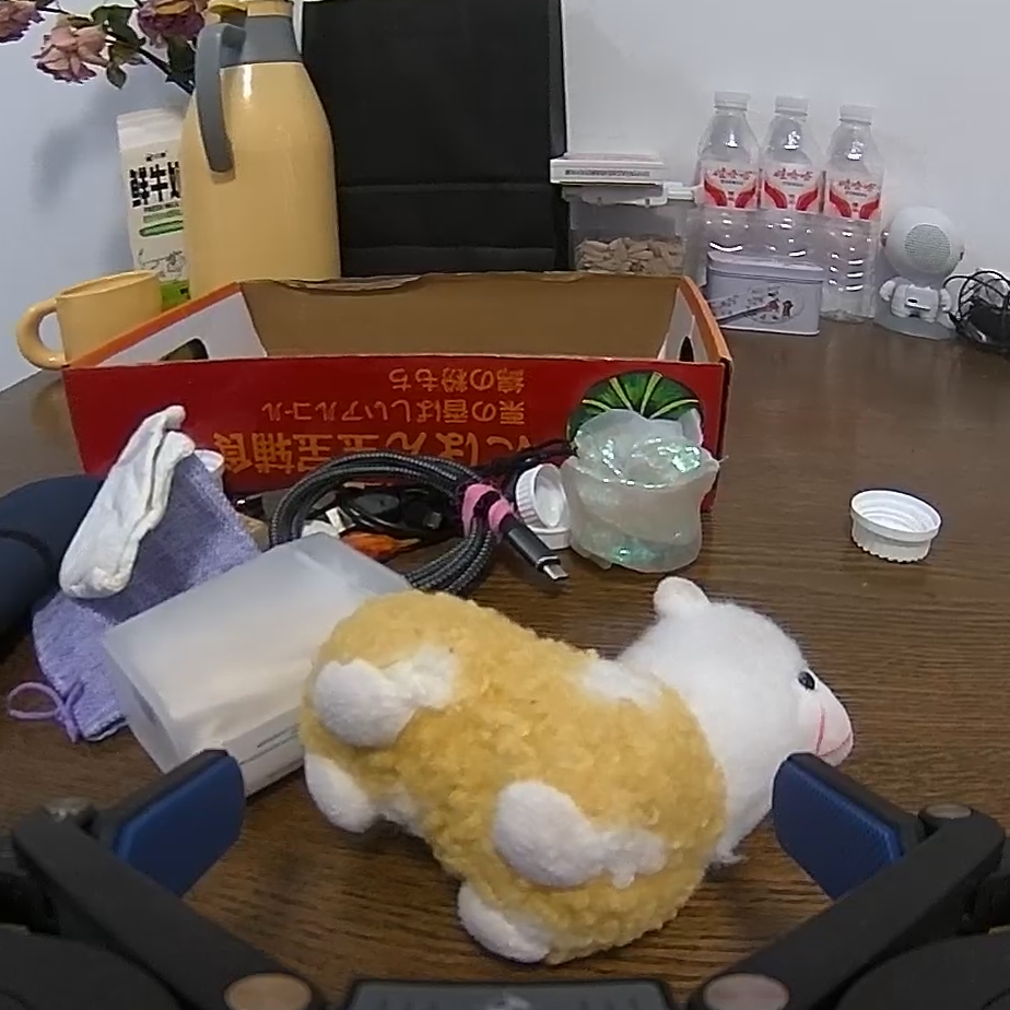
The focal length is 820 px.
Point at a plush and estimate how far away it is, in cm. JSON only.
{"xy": [578, 790], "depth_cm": 14.5}
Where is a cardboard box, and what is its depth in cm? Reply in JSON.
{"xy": [288, 376], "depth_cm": 34.9}
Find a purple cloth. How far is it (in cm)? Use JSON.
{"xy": [202, 539], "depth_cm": 27.4}
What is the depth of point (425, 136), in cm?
68.2
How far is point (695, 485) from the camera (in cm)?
29.2
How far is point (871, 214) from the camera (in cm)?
68.2
